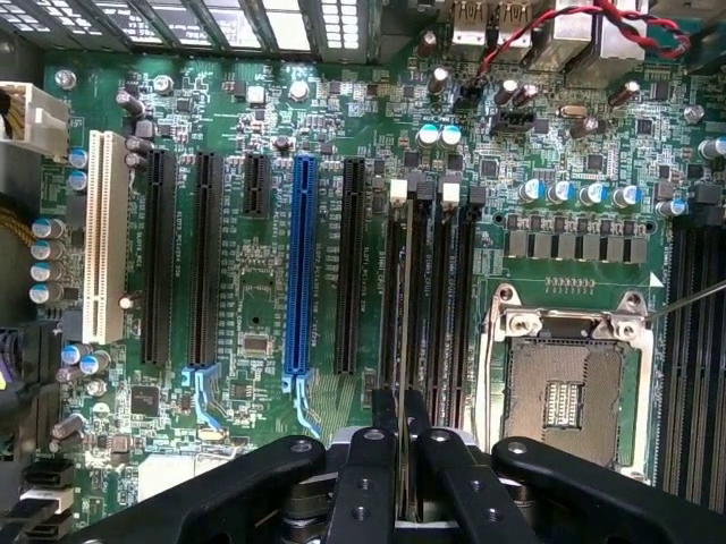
Locate the empty processor socket and estimate the distance from the camera (centimetres). It may not be in the frame, in which case answer "NOT_FOUND".
567,385, 19.3 cm
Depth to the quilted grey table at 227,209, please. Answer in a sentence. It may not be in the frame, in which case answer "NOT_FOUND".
NOT_FOUND
Give me the depth of the surface at 114,25. Tell me briefly.
17.2 cm from the camera.
Is the surface at 303,389 less than 14 cm away from where the picture was taken? Answer yes or no.
No.
Locate the green motherboard and estimate the distance from the camera (centimetres). It may not be in the frame, in which case answer "NOT_FOUND".
250,328, 19.4 cm
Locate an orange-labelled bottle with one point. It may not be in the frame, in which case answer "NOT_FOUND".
NOT_FOUND
